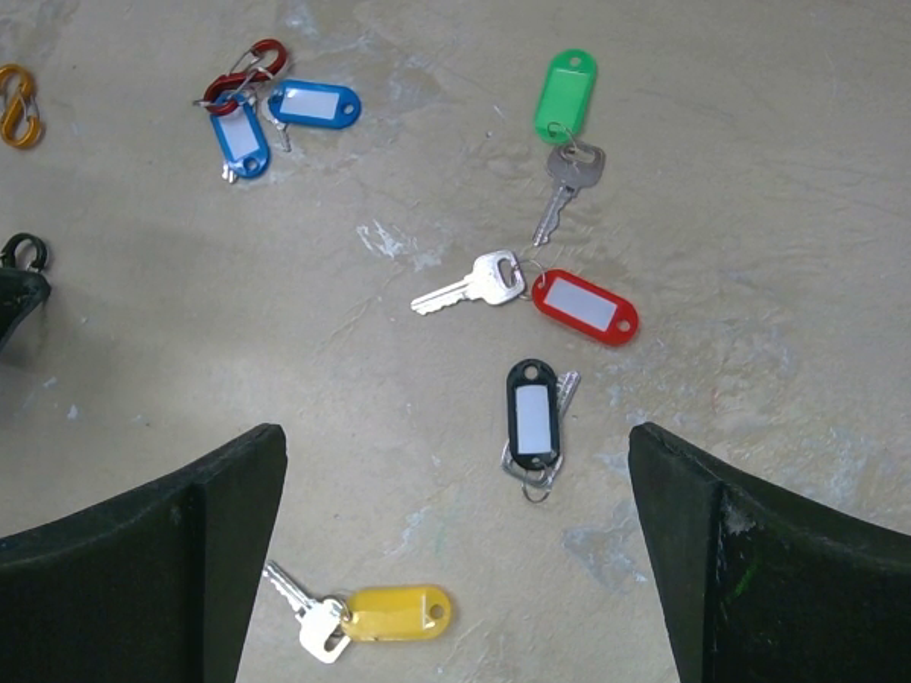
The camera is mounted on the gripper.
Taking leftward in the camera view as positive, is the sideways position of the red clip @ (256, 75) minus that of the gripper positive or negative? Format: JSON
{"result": "positive"}

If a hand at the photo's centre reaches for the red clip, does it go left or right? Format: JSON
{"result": "left"}

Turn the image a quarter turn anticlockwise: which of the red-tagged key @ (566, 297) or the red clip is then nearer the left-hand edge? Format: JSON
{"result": "the red clip"}

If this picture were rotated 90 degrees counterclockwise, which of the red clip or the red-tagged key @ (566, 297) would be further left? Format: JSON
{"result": "the red clip"}

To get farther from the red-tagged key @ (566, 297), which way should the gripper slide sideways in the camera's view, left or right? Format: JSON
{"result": "left"}

